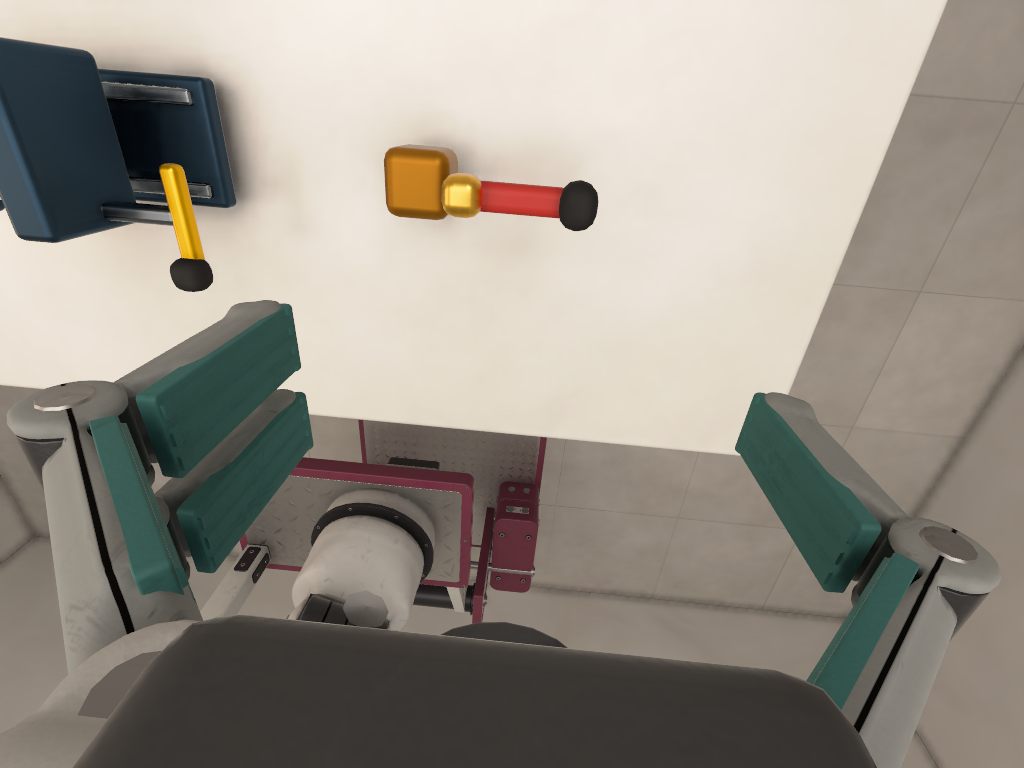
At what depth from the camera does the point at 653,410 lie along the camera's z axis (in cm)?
53.4

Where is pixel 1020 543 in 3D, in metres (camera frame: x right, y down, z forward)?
(1.408, 0.442, 1.339)

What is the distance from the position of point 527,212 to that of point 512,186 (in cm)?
2.0

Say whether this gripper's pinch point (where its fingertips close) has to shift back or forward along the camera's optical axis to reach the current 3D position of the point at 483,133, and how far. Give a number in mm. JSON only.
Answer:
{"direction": "forward", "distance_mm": 280}

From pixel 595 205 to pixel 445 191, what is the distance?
100 millimetres

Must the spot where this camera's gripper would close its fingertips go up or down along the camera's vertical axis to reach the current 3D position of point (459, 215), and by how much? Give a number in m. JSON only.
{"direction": "up", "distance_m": 0.120}

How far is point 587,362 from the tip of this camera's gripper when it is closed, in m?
0.387

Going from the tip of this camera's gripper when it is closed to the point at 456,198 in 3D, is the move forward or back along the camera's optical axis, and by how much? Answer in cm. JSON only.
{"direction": "forward", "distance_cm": 19.0}

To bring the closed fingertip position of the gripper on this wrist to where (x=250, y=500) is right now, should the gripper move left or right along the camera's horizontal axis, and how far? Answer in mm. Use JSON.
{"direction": "left", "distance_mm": 64}

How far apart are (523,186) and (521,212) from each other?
0.017 metres

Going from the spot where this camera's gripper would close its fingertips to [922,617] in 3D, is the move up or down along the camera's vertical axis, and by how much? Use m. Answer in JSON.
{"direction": "down", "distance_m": 0.030}

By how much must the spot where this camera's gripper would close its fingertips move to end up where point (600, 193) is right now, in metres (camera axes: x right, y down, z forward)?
(0.076, -0.174, 0.298)

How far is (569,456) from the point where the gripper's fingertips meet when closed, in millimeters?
1568

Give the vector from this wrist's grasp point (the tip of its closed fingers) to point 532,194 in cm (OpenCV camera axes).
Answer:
(1.1, -13.3, 19.6)

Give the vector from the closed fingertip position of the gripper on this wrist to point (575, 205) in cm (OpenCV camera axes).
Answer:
(3.9, -12.1, 18.4)

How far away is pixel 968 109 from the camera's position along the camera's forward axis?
44.17 inches

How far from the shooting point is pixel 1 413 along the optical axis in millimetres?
1733

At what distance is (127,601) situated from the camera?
2.05 inches

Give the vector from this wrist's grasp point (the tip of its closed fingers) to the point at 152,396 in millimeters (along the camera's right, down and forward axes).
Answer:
(-64, -2, -51)

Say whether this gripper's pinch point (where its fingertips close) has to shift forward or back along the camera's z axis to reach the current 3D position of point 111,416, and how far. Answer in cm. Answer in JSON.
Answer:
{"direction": "back", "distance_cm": 5.7}
